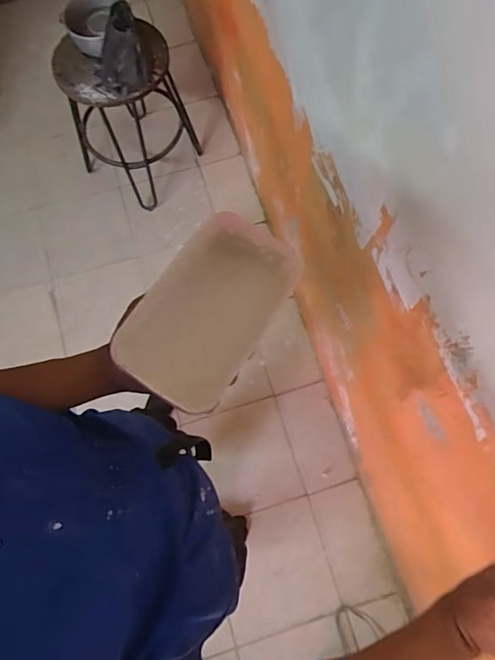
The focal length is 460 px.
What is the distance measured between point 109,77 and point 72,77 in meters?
0.168

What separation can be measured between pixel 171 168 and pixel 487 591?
61.30 inches

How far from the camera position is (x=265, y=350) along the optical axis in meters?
1.477

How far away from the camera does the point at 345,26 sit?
0.604 metres

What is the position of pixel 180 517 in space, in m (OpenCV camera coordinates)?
(-0.070, 0.196, 0.484)

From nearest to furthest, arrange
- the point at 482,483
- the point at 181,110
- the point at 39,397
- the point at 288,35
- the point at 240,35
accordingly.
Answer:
the point at 39,397
the point at 482,483
the point at 288,35
the point at 240,35
the point at 181,110

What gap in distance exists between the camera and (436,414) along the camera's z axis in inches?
27.85

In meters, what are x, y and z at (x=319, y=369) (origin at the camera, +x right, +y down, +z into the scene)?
(0.224, 0.124, 1.439)

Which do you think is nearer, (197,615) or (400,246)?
(197,615)

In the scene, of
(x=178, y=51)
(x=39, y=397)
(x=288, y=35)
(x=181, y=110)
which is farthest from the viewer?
(x=178, y=51)

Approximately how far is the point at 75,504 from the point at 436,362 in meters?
0.497

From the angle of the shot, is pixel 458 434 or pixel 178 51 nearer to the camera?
pixel 458 434

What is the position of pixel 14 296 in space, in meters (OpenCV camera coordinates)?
(-0.768, -0.109, 1.527)

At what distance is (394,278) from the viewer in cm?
69.4

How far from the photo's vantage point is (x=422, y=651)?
390 millimetres

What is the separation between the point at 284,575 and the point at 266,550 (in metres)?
0.078

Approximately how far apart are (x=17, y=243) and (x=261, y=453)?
110.4cm

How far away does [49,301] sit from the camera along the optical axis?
154.4 cm

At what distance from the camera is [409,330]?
0.714 metres

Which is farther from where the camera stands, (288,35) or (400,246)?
(288,35)

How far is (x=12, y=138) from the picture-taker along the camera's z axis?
1.695 meters

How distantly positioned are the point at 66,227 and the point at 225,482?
1033mm

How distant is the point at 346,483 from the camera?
52.19 inches
